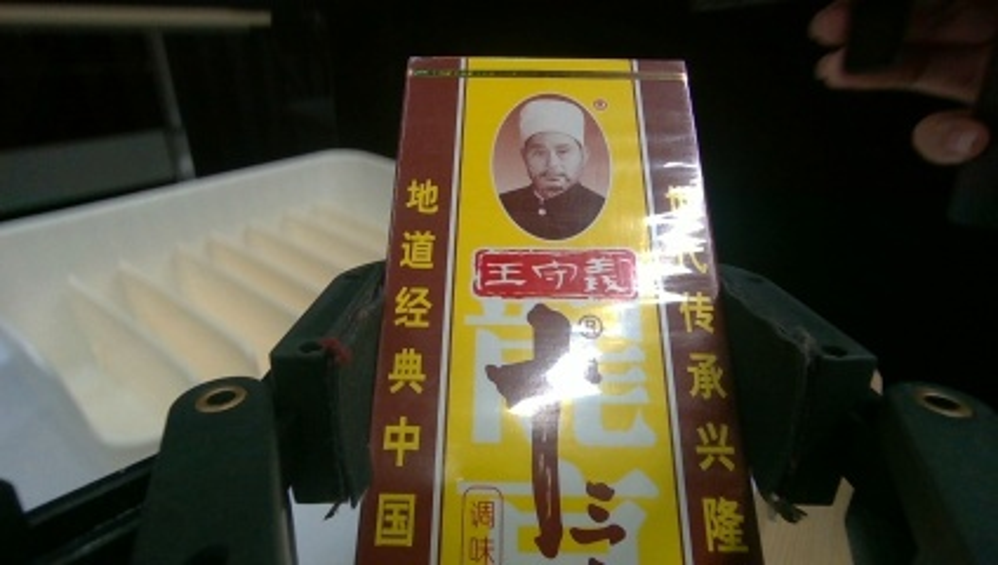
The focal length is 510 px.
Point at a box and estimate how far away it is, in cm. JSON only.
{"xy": [559, 457], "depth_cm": 7.0}
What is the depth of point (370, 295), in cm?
8.0
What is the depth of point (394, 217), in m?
0.086
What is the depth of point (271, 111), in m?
2.298
